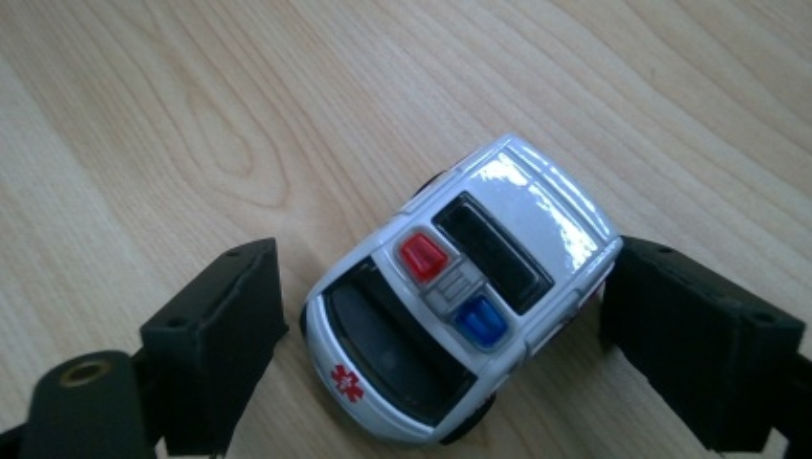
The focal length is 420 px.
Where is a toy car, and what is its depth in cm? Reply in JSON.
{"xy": [447, 299], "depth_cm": 6.2}
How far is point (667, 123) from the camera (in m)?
0.115
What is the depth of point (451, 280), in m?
0.063
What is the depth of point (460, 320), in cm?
6.3
